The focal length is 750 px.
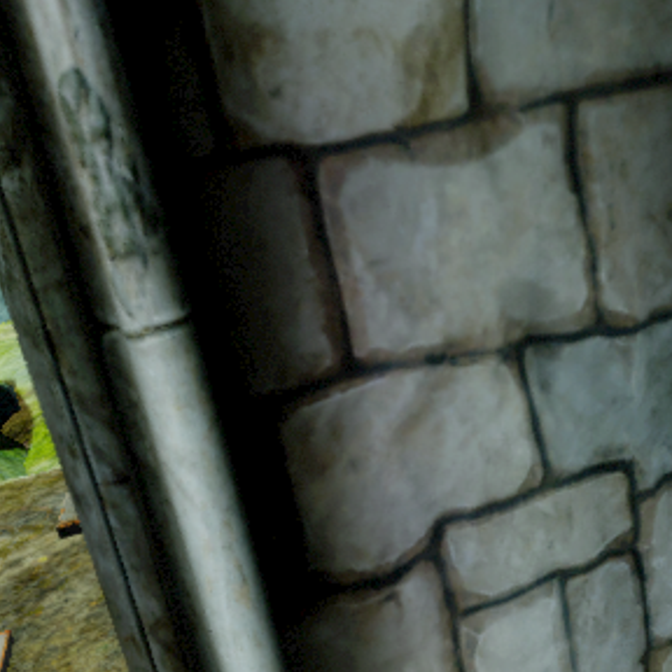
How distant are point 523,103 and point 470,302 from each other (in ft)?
0.64

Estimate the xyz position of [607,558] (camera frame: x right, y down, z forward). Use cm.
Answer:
(32, 26, 86)

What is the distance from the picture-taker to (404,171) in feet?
2.22

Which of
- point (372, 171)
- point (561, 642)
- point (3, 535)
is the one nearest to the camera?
point (372, 171)

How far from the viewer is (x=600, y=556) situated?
0.85m

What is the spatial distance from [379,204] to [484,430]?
10.2 inches

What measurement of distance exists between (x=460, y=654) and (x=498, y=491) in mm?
190

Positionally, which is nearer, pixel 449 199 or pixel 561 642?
pixel 449 199

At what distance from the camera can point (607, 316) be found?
77cm

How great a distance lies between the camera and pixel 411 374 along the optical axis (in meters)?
0.72

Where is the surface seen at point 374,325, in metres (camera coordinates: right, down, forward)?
(0.04, -0.01, 0.69)

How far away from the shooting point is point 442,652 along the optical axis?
2.65ft

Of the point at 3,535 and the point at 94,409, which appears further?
the point at 3,535

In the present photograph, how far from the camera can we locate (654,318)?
79 centimetres

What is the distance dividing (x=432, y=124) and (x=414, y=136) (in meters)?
0.02

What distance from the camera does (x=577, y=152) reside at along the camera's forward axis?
73 cm

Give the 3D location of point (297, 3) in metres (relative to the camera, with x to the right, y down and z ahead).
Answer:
(-0.03, -0.28, 0.63)

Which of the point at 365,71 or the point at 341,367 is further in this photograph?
the point at 341,367

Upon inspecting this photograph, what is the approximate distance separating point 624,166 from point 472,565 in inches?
17.7

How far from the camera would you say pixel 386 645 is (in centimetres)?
78

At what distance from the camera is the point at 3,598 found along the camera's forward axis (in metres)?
4.97

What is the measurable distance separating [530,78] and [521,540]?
48 centimetres

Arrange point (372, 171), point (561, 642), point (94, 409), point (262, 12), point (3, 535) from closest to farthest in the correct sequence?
point (262, 12)
point (372, 171)
point (94, 409)
point (561, 642)
point (3, 535)
